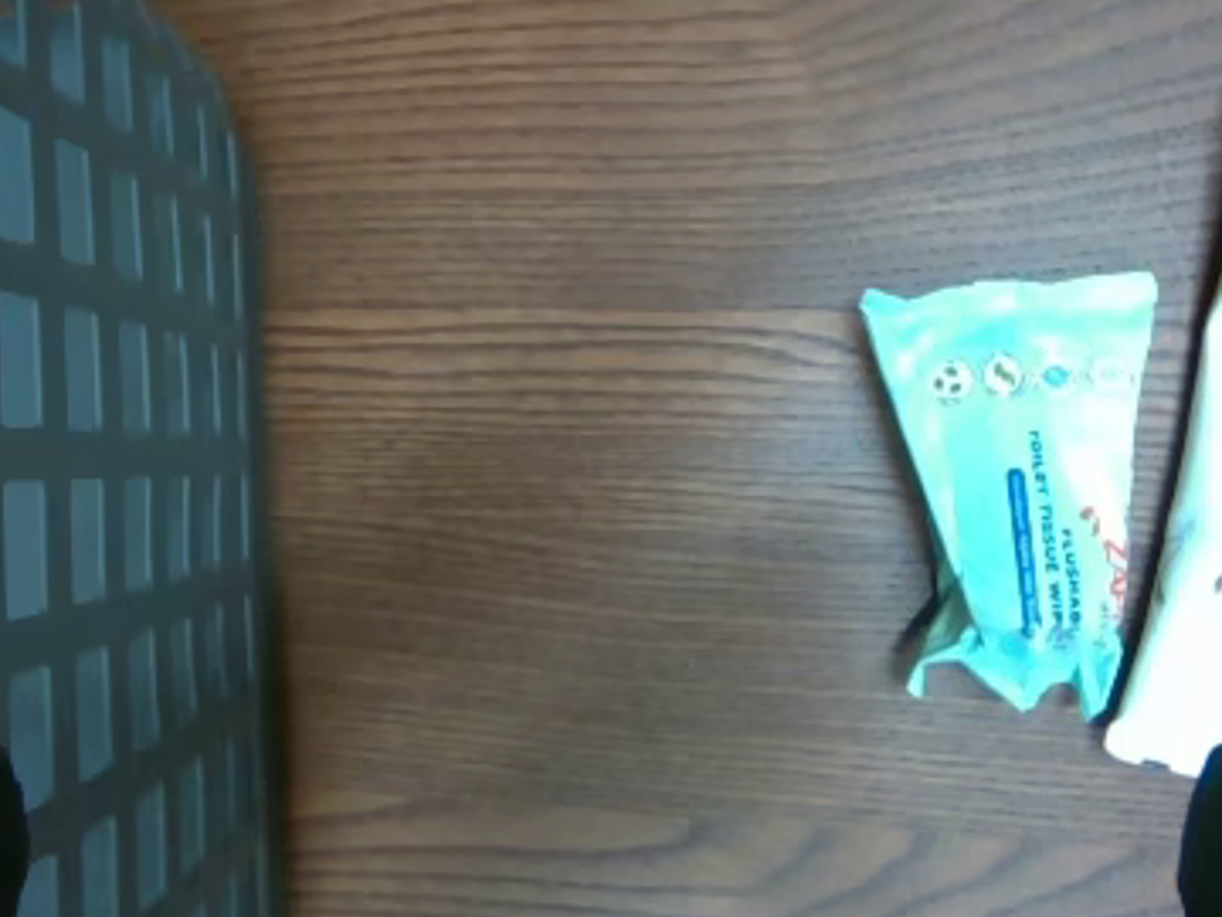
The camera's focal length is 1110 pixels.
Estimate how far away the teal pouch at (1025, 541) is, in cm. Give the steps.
Physical span: about 12.1 cm
Edge pixels: (1008, 285), (1036, 701)
Span in the image = sqrt((1036 - 1008)^2 + (701 - 285)^2) = 417 px
Distance from the camera = focal length * physical span / span in the image = 1110 * 12.1 / 417 = 32.2 cm
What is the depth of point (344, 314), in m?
0.376
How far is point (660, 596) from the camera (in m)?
0.356
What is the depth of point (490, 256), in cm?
36.9
